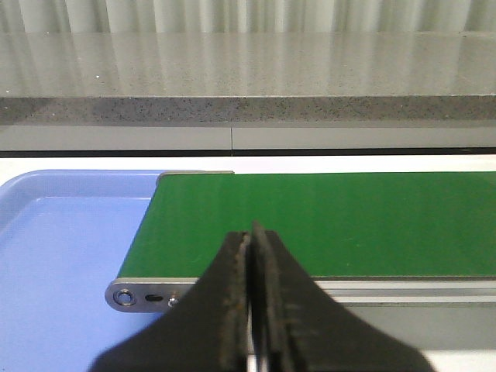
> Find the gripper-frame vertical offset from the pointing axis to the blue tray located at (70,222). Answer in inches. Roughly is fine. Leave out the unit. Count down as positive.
5
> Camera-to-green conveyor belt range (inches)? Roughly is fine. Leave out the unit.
12
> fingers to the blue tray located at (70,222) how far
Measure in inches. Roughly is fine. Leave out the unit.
15
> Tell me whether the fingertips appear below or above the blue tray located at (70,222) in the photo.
below
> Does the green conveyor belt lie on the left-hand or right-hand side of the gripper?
right
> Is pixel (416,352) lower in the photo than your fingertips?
yes
